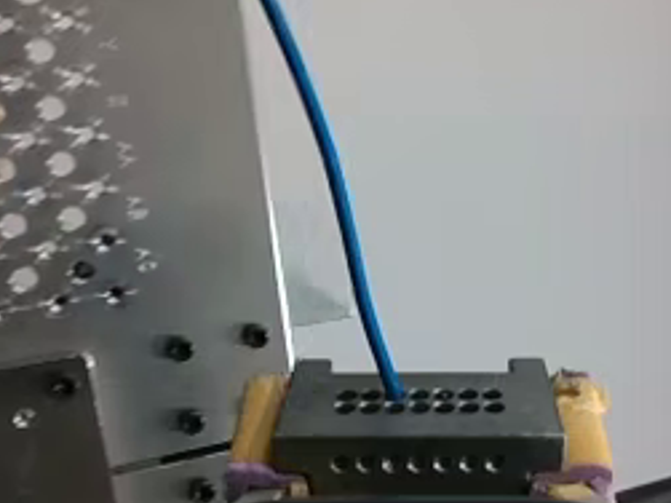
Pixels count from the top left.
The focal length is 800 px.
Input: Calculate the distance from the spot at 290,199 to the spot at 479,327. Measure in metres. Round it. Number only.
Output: 0.12
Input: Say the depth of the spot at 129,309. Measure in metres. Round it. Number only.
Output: 0.31
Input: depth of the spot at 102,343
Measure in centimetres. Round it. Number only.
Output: 31
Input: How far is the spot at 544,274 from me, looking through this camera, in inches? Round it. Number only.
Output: 16
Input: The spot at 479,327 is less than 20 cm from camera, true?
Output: Nope.
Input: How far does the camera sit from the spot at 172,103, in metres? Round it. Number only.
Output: 0.31
